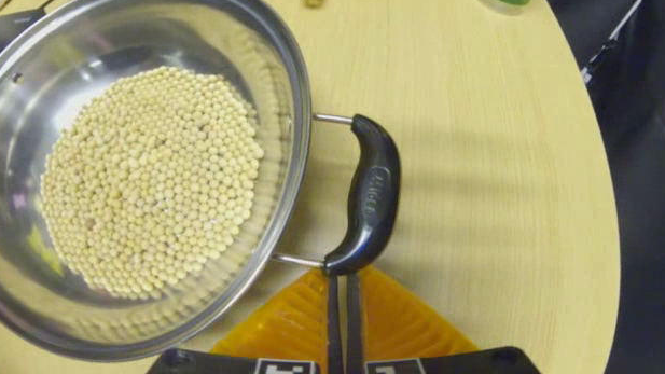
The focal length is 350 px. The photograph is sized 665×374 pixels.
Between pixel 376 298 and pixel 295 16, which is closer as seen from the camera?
pixel 376 298

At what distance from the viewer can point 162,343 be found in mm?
120

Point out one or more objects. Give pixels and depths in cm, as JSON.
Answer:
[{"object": "pot", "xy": [123, 161], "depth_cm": 21.6}]

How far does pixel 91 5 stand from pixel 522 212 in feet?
1.250

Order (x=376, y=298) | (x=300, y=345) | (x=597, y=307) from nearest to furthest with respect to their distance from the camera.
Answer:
1. (x=300, y=345)
2. (x=376, y=298)
3. (x=597, y=307)

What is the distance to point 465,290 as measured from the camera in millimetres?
200

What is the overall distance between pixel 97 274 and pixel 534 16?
1.581 feet

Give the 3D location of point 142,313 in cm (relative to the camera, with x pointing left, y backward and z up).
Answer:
(10.6, -16.6, -8.7)

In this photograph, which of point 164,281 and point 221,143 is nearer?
point 164,281

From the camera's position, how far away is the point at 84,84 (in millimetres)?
230

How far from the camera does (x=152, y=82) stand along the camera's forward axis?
0.774ft

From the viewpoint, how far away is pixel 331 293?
0.125 metres

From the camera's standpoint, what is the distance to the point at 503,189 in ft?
0.738

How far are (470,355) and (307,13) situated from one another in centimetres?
32.6

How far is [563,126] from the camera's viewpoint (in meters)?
0.243

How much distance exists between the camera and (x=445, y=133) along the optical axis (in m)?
0.243

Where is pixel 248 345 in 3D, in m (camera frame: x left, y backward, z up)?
(0.025, -0.092, -0.055)

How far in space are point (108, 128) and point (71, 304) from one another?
0.491 ft
